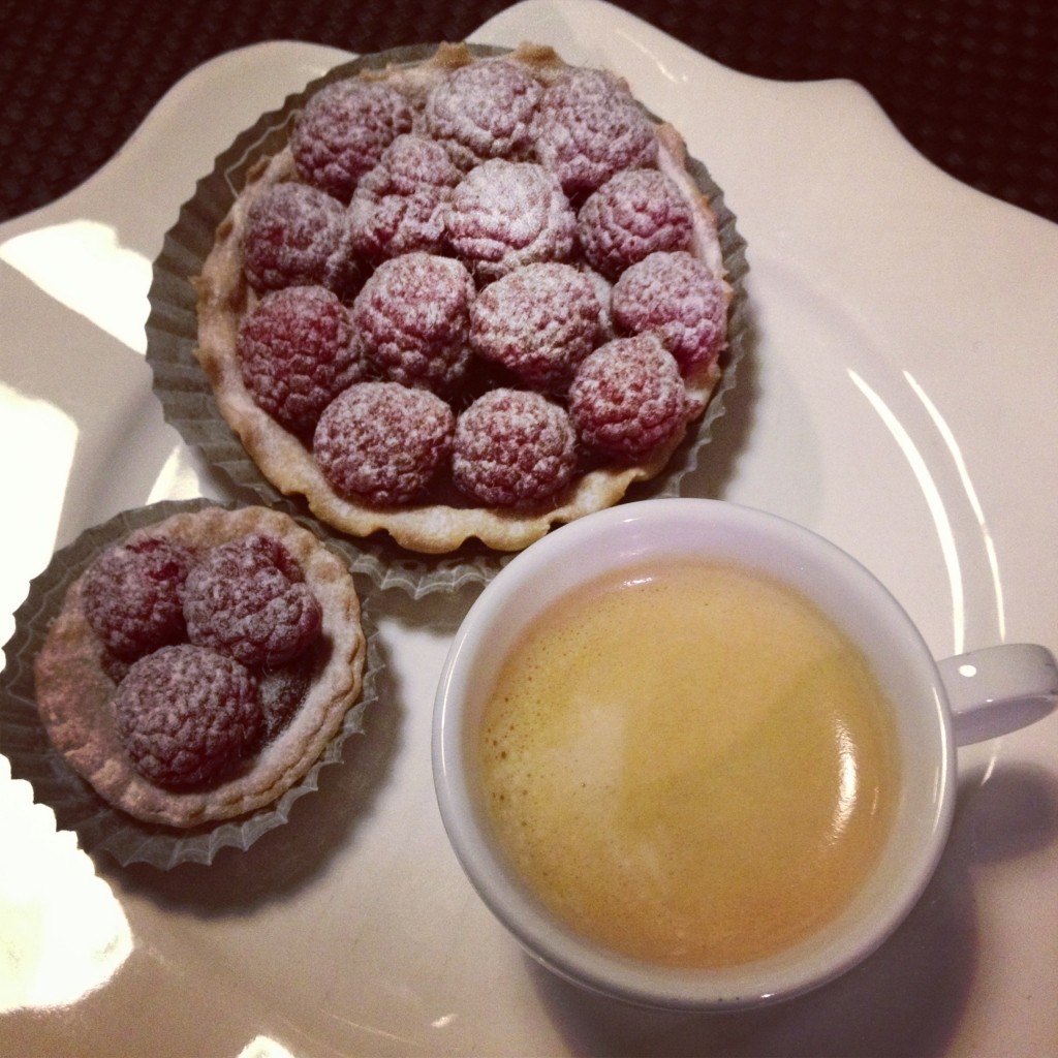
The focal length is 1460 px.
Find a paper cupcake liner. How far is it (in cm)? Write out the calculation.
Pixel: (218, 434)
Endpoints: (150, 294), (709, 434)
Apparent size = √((709 - 150)² + (434 - 294)²) = 576 px
Actual size ≈ 8.5 cm
Distance = focal length × actual size / apparent size = 1460 × 8.5 / 576 = 21.5 cm
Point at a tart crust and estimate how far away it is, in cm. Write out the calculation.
Pixel: (430, 515)
Endpoints: (218, 404), (730, 290)
Apparent size = √((730 - 218)² + (404 - 290)²) = 525 px
Actual size ≈ 7.5 cm
Distance = focal length × actual size / apparent size = 1460 × 7.5 / 525 = 20.9 cm
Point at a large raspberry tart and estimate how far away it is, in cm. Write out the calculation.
Pixel: (465, 299)
Endpoints: (219, 408), (702, 188)
Apparent size = √((702 - 219)² + (408 - 188)²) = 531 px
Actual size ≈ 7.6 cm
Distance = focal length × actual size / apparent size = 1460 × 7.6 / 531 = 20.9 cm
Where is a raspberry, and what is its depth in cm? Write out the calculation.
Pixel: (187, 715)
Endpoints: (116, 713), (260, 716)
Apparent size = √((260 - 116)² + (716 - 713)²) = 144 px
Actual size ≈ 1.9 cm
Distance = focal length × actual size / apparent size = 1460 × 1.9 / 144 = 19.3 cm
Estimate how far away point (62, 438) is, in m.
0.21
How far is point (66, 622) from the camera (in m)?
0.20
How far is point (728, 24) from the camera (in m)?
0.26
